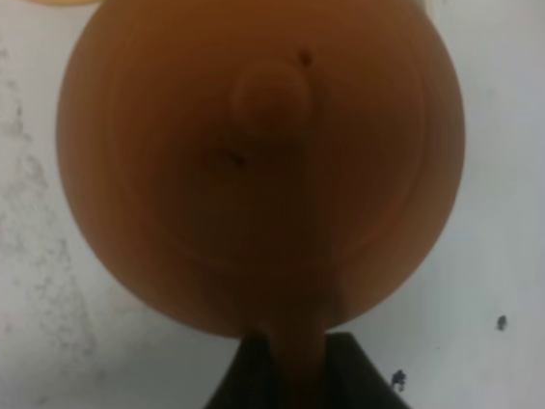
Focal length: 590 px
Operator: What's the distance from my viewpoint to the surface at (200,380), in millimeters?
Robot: 207 mm
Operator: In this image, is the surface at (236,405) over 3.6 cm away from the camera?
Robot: yes
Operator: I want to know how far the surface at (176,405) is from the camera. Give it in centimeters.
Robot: 20.3 cm
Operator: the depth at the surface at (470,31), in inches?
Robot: 11.3 in
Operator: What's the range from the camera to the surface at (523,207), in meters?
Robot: 0.309 m
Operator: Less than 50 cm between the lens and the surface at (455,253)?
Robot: yes
